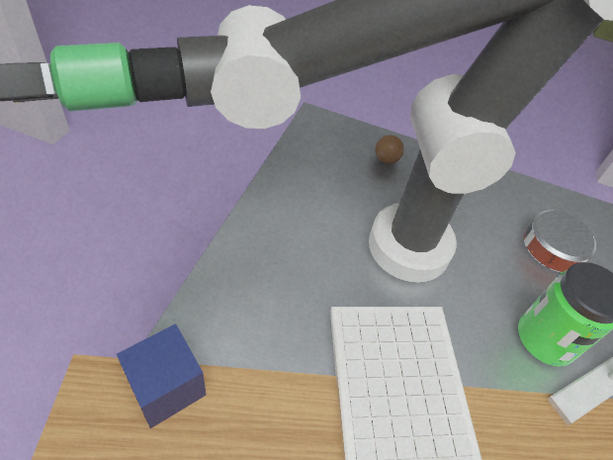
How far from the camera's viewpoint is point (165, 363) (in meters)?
0.44

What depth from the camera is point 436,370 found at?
0.51 meters

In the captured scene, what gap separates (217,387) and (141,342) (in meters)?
0.09

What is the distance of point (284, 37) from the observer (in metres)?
0.42

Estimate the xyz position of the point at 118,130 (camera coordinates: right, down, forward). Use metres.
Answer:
(-0.685, -0.367, 1.776)

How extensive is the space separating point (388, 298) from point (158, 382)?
0.27 meters

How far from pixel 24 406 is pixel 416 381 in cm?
105.1

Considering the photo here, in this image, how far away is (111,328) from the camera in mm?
1306

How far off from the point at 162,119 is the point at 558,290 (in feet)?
5.40

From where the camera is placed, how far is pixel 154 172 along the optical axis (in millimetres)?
1665

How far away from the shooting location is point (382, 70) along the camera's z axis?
221.6cm

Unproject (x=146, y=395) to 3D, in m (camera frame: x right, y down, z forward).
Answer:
(-0.134, 0.139, 0.423)

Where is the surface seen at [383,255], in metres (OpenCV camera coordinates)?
(0.093, 0.030, 0.581)

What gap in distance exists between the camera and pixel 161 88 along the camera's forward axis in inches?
16.86

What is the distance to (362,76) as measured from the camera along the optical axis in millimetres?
2166

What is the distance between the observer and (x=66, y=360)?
4.082 feet
